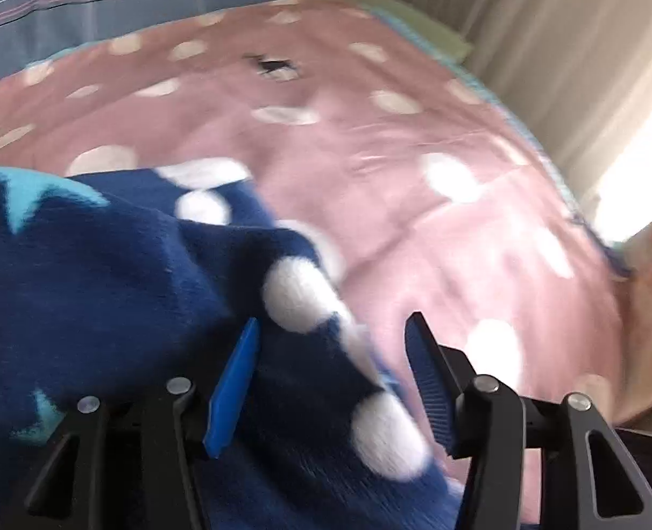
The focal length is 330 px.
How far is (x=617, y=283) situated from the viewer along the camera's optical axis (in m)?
0.411

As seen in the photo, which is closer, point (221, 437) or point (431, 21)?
point (221, 437)

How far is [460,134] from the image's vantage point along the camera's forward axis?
0.427 m

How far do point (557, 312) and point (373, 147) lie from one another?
0.280 m

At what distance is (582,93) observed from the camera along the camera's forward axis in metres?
0.647

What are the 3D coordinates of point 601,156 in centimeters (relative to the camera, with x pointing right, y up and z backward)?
(82.5, 30.4, -69.6)

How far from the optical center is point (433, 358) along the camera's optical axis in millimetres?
93

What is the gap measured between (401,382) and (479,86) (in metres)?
0.685

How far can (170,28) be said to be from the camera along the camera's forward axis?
1.695 feet

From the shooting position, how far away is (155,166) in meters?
0.249

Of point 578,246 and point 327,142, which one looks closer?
point 327,142

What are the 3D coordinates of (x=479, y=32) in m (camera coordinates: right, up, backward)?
(0.470, 0.703, -0.750)

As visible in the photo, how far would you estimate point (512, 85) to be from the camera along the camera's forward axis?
2.606 ft

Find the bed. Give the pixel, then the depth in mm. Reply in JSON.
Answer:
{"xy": [393, 155], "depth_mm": 335}

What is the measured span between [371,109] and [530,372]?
0.387 m

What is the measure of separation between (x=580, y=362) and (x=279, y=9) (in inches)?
32.70

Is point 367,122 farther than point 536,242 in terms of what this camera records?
Yes

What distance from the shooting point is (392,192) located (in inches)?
11.79

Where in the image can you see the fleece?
(87, 295)
